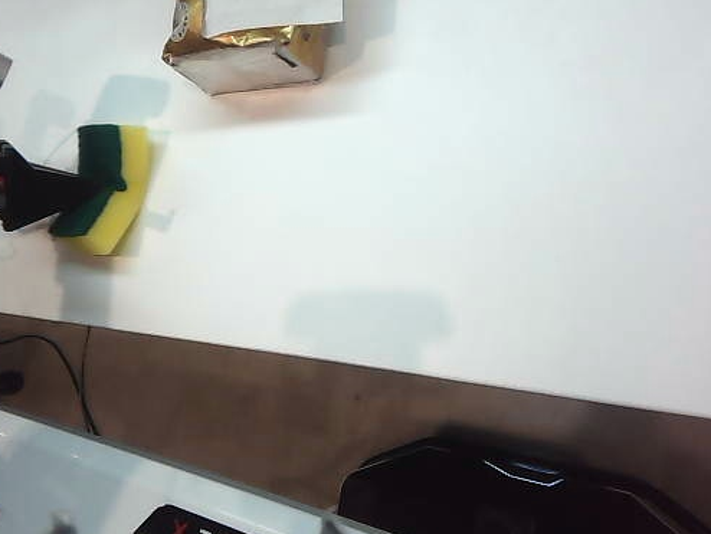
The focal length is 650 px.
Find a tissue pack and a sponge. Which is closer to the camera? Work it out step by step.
Tissue pack: at (269, 56), depth ≈ 40.1 cm
Sponge: at (112, 150), depth ≈ 50.9 cm
Depths: 40.1 < 50.9
Closer: tissue pack
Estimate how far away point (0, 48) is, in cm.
68.3
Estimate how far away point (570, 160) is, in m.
0.32
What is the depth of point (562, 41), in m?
0.33
